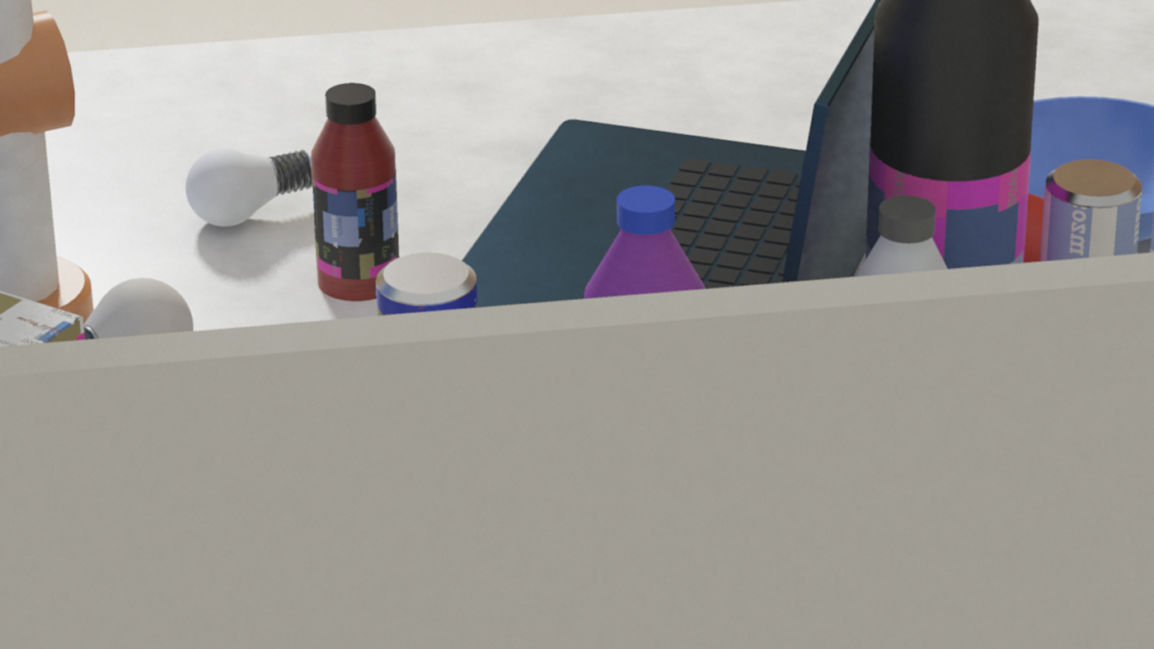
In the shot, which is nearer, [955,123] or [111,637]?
[111,637]

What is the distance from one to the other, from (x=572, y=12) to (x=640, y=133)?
5.978ft

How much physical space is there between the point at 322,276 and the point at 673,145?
273 mm

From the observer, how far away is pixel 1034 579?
1.268 meters

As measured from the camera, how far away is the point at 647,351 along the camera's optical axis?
47.00 inches

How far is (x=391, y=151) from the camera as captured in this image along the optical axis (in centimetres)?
203.2

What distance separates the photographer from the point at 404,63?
7.699 ft

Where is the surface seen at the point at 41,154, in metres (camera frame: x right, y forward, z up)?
(-0.305, 1.957, 0.097)

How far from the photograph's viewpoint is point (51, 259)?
6.533 feet

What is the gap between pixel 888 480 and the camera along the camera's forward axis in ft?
4.055

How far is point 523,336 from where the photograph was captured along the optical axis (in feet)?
3.882

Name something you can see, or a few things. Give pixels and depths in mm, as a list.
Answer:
- bulb (242,183): 2116 mm

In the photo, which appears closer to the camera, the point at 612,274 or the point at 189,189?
the point at 612,274

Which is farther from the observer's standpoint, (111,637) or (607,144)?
(607,144)

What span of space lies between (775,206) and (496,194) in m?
0.180

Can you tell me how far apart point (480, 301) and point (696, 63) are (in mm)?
377

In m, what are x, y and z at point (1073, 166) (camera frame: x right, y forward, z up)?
(0.276, 1.912, 0.088)

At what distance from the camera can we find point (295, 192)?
7.067 feet
